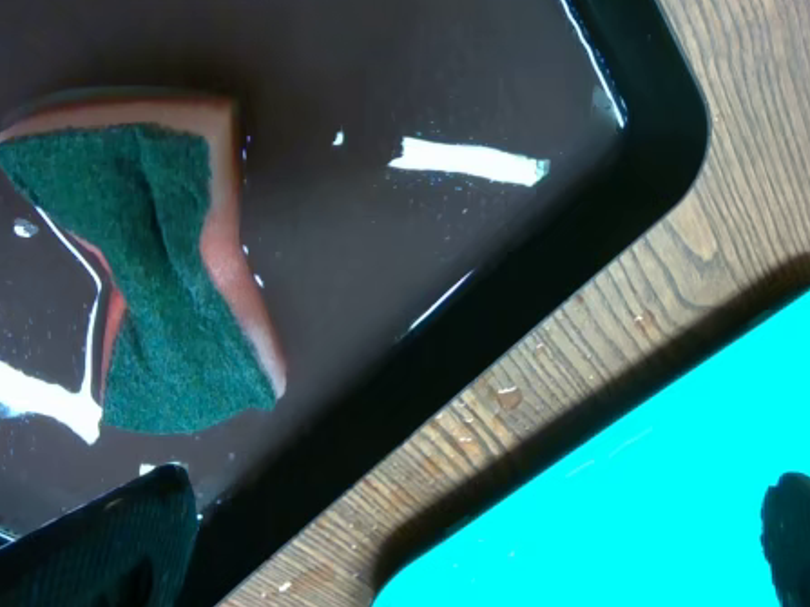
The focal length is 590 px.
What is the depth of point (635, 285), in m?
0.25
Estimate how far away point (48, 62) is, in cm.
14.8
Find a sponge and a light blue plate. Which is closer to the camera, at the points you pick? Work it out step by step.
Sponge: pixel (122, 163), depth ≈ 13.9 cm
Light blue plate: pixel (626, 535), depth ≈ 31.8 cm
Compare the depths: 13.9 < 31.8
Closer to the camera: sponge
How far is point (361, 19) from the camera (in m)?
0.17
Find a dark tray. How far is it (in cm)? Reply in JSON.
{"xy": [415, 263], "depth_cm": 20.6}
